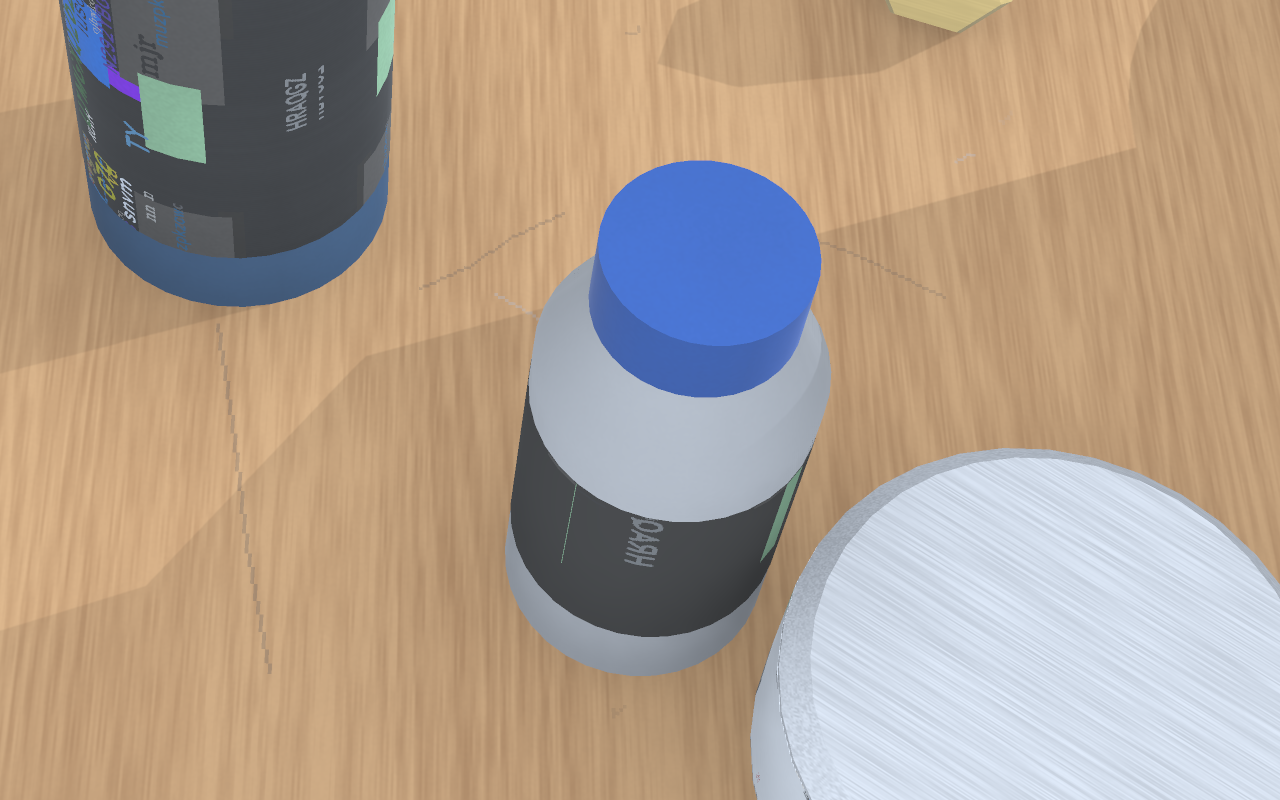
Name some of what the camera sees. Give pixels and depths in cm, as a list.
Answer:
- bottle (668, 420): 30.8 cm

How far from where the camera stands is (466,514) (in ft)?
1.241

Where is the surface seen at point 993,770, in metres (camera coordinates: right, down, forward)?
(0.051, 0.053, 0.327)

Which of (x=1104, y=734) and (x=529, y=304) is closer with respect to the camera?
(x=1104, y=734)

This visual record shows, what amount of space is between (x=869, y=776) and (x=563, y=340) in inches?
3.00

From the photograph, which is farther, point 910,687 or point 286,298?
point 286,298

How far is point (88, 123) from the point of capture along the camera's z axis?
0.369 metres

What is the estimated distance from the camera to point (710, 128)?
426 mm

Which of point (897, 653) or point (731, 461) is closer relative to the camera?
point (731, 461)

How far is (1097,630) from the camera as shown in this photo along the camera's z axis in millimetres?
341

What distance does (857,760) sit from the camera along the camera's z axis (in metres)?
0.325

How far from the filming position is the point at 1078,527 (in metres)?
0.350

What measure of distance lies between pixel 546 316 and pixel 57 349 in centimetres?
10.6

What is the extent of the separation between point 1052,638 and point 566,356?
87 mm

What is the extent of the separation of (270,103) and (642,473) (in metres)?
0.087

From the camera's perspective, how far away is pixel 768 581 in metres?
0.378

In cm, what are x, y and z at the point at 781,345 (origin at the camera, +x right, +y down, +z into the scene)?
(1.9, -0.7, 30.1)

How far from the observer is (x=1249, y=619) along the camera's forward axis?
1.131 feet
